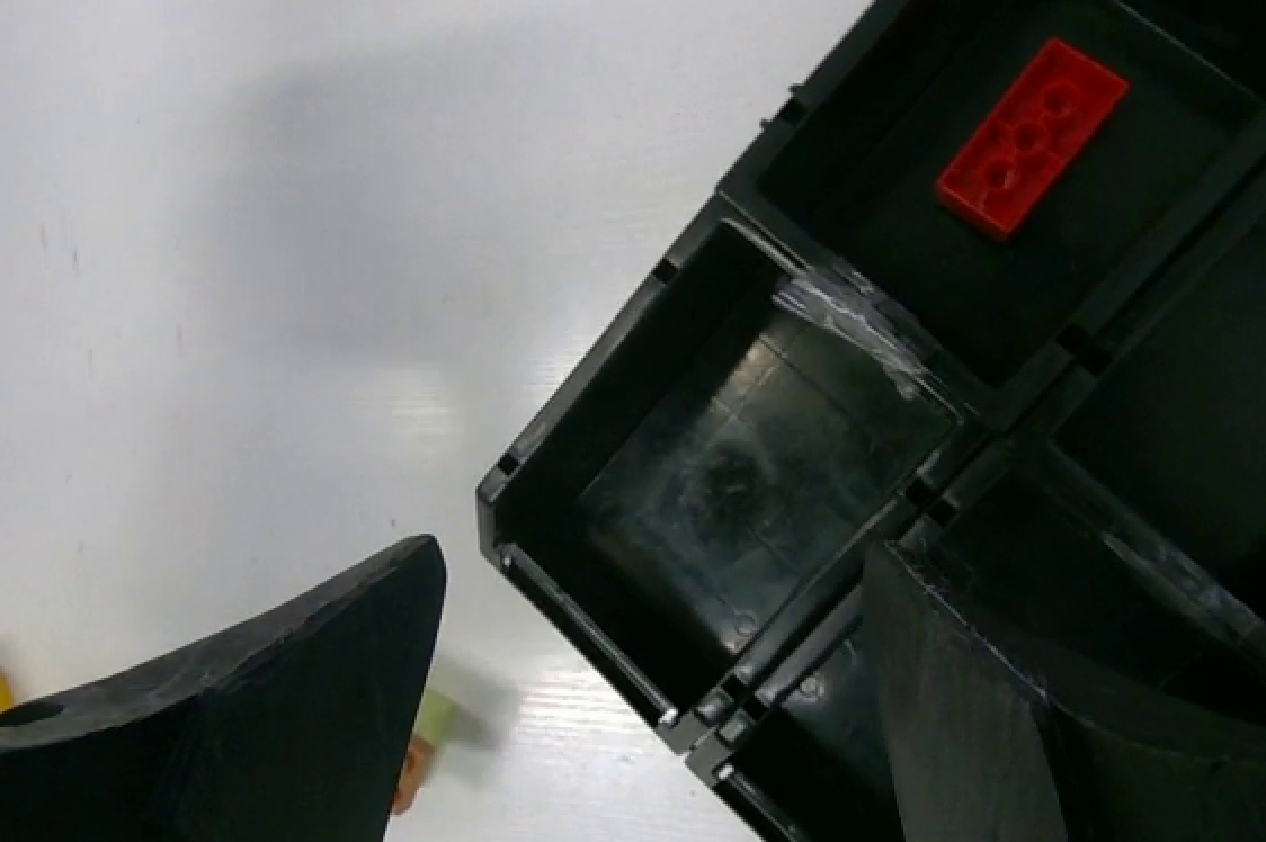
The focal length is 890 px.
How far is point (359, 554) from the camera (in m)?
0.430
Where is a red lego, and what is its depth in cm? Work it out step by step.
Location: (1032, 124)
Endpoints: (966, 218), (1092, 59)
Size in pixels = sqrt((1092 - 966)^2 + (218 - 59)^2) = 203 px
Real size: about 6.7 cm
Depth = focal length * real size / size in pixels = 890 * 6.7 / 203 = 29.4 cm
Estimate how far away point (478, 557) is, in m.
0.410
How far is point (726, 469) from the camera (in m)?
0.372
